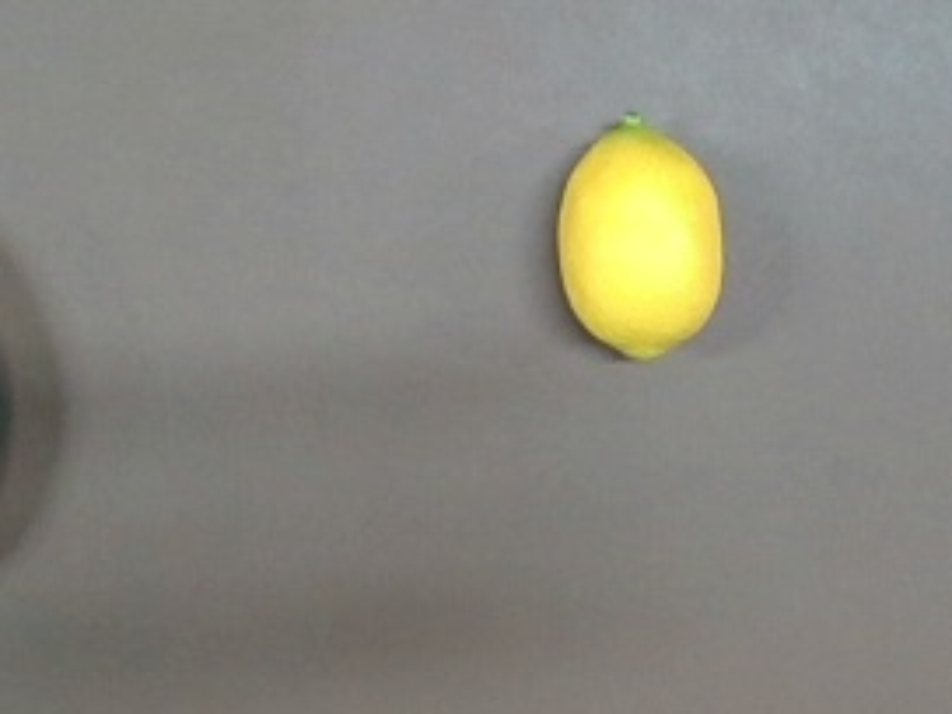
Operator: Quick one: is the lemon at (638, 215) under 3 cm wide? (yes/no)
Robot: No
